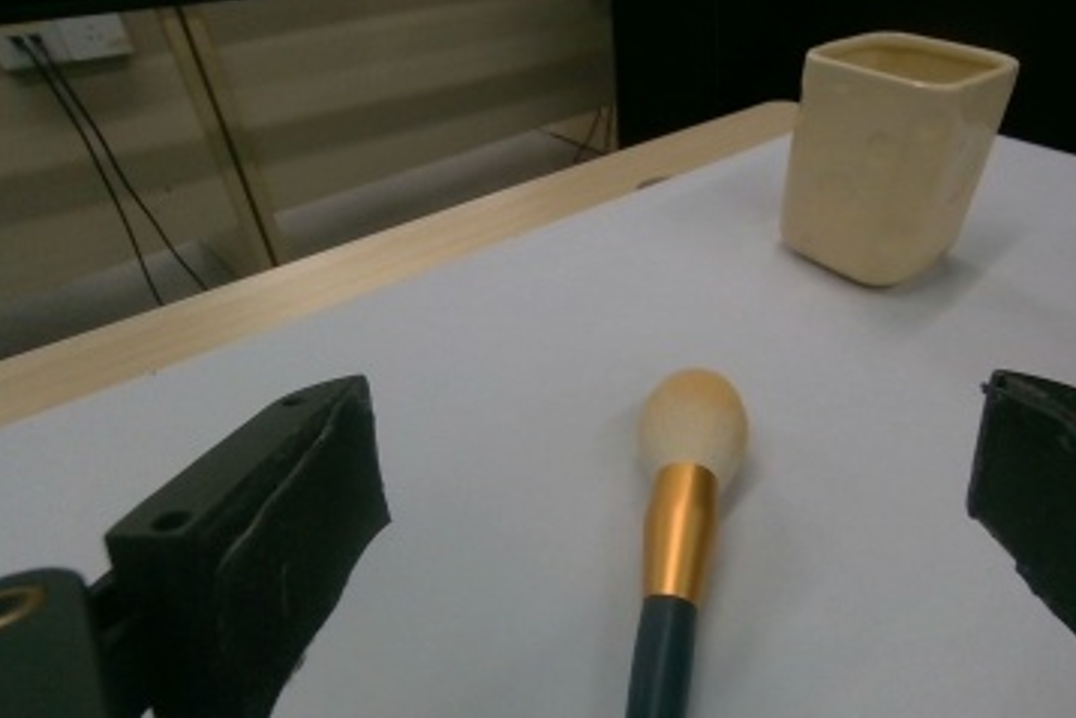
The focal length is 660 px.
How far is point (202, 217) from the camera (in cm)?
125.4
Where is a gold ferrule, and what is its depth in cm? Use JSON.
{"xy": [683, 503], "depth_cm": 20.7}
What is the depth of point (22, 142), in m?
1.017
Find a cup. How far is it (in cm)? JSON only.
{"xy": [903, 94], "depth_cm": 28.7}
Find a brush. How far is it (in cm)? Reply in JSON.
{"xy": [692, 428], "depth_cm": 22.4}
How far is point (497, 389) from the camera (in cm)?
28.8
